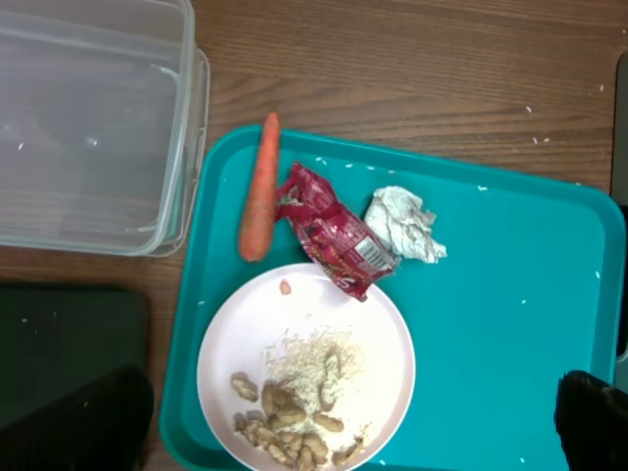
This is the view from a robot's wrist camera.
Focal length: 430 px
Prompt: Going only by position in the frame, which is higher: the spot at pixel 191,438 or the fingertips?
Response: The fingertips.

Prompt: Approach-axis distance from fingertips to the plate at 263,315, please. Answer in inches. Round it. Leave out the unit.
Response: 9

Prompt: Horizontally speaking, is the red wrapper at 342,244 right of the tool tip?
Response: No.

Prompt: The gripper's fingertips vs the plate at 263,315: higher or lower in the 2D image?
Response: Lower.

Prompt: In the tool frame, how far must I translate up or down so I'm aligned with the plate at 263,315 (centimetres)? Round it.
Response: down 16

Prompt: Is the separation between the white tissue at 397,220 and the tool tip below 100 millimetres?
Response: No.

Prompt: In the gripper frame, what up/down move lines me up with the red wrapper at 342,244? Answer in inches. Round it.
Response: down 4

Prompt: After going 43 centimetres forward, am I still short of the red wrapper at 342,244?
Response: No.

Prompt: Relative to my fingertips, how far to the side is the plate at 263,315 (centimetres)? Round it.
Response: left 8

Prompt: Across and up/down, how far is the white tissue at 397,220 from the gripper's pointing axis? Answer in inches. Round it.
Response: right 1; down 3

